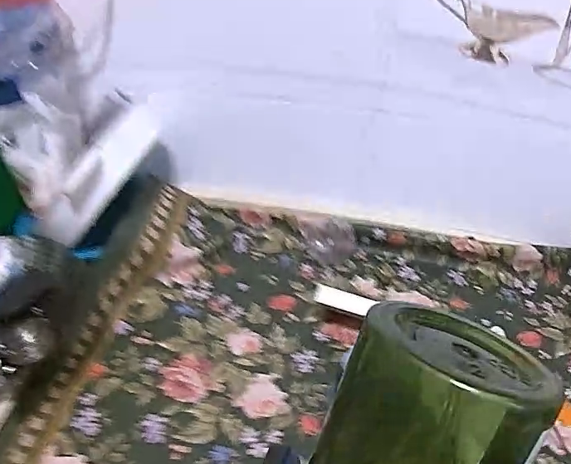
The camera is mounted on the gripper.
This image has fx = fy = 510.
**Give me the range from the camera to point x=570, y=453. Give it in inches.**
13.7 inches.

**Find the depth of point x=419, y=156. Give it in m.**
0.555 meters.

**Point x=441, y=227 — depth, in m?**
0.588 meters.

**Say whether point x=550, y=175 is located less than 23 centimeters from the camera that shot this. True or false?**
False.

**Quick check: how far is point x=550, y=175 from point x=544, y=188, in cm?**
1.9 centimeters.

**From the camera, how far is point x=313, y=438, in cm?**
37.1 centimeters.

